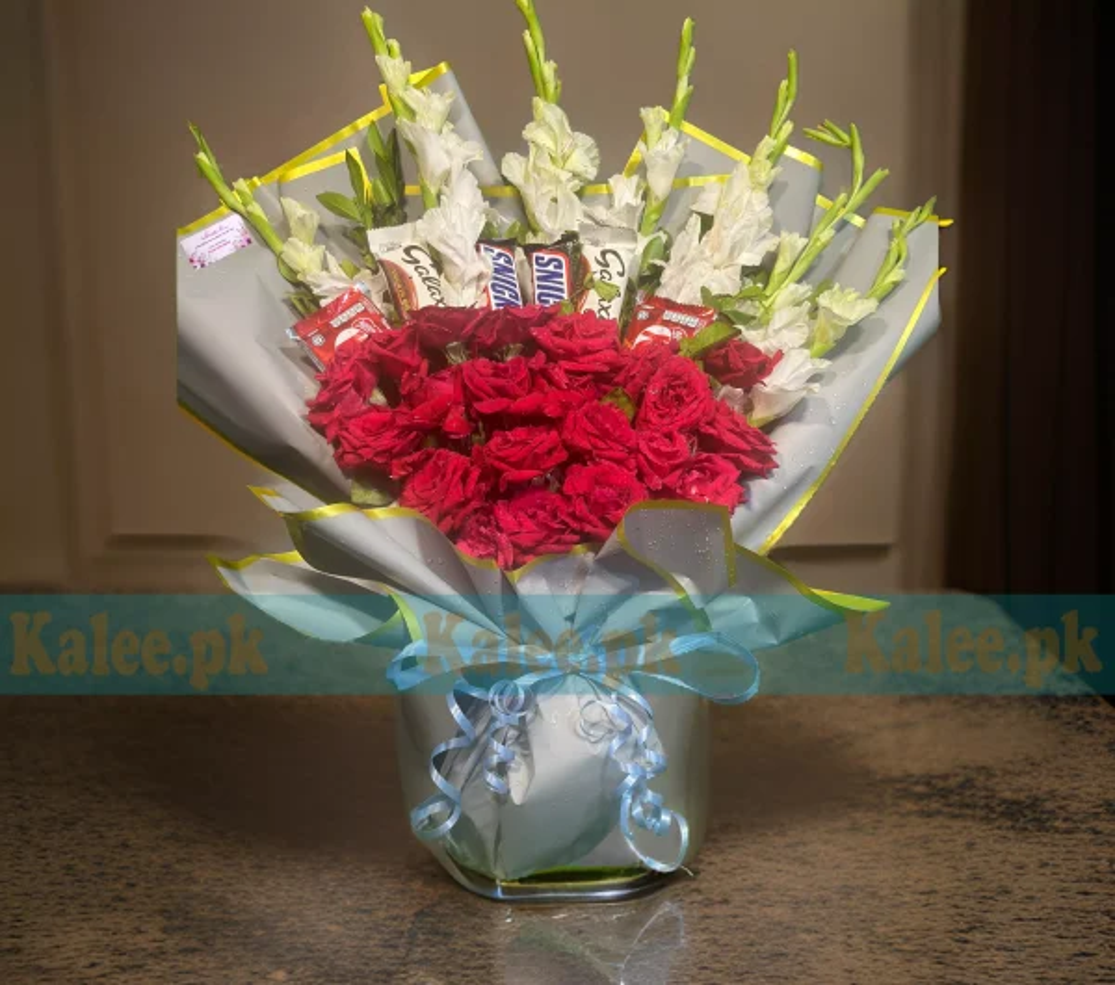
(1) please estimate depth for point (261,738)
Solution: 1.68 meters
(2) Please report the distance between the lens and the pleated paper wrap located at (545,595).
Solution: 1.26 meters
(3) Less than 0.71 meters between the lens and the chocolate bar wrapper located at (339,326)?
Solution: no
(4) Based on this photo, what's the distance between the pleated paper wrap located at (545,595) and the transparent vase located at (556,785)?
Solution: 0.13 meters
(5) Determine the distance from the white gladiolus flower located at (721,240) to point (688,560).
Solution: 0.25 meters
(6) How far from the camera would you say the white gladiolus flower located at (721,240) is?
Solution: 1.35 meters
